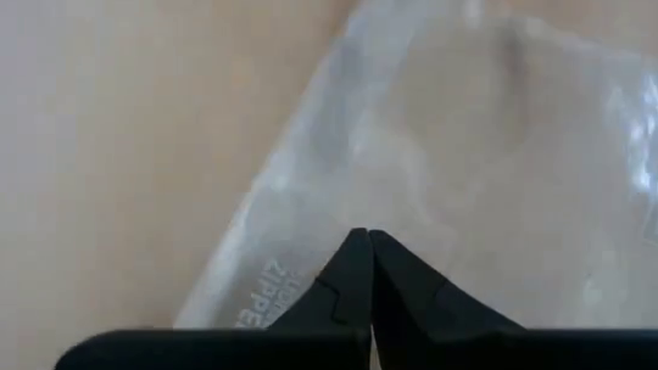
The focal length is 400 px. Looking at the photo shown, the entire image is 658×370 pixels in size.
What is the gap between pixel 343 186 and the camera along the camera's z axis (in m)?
0.12

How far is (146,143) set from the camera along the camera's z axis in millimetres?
121

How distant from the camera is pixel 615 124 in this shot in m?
0.13

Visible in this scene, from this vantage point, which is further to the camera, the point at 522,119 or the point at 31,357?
the point at 522,119

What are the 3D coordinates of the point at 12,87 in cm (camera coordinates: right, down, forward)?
(-10.1, -3.1, 12.6)

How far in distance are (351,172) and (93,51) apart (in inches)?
3.74

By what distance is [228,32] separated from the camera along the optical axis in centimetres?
13.5

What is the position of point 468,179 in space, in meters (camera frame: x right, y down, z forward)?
(0.043, -0.002, 0.121)

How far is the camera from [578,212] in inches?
4.70

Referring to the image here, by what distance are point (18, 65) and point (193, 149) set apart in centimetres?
6.6

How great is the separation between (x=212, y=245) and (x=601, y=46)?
14.9 centimetres

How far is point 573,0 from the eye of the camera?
0.475 feet

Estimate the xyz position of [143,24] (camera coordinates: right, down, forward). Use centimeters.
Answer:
(-6.4, -5.5, 13.5)

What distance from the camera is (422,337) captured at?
60 mm

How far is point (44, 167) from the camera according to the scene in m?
0.12

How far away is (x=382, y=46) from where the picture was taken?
0.14 m

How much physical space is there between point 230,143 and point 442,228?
0.07 m

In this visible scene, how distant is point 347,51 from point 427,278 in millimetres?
87

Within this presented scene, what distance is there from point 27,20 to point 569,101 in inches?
7.33

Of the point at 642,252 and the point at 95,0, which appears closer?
the point at 642,252

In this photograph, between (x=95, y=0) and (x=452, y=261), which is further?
(x=95, y=0)
